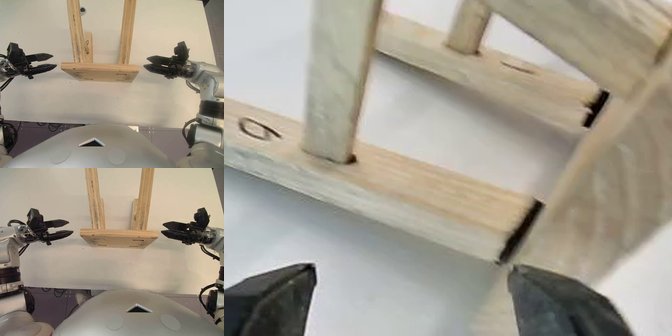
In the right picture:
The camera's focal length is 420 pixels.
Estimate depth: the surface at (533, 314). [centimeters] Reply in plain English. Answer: Measured from the camera, the surface at (533, 314) is 8.3 cm away.
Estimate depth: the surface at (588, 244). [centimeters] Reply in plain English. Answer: Measured from the camera, the surface at (588, 244) is 12.2 cm away.
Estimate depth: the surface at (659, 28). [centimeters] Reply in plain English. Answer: Measured from the camera, the surface at (659, 28) is 12.3 cm away.
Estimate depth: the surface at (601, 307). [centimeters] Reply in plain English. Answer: Measured from the camera, the surface at (601, 307) is 7.1 cm away.
